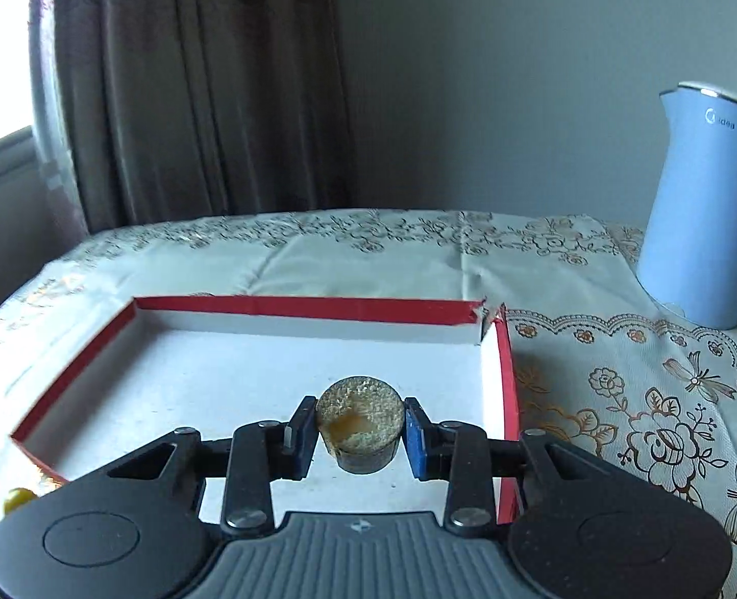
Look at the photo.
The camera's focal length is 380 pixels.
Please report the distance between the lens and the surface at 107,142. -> That's 0.608 m.
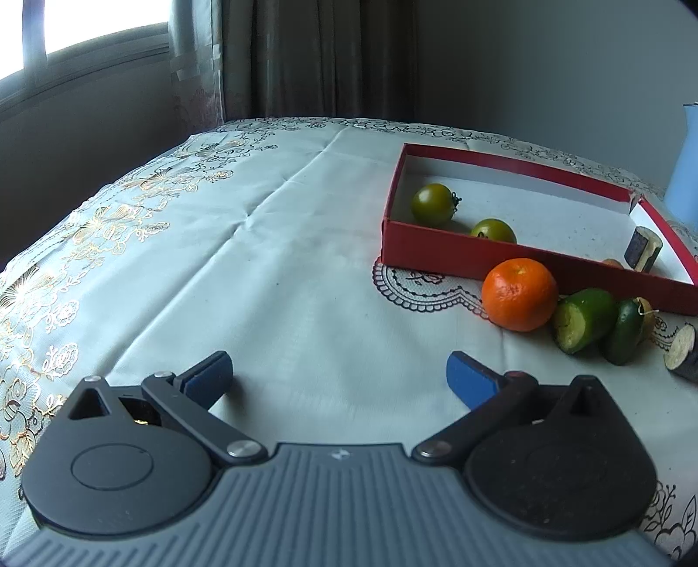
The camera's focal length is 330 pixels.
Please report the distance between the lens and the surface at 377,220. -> That's 0.264 m.
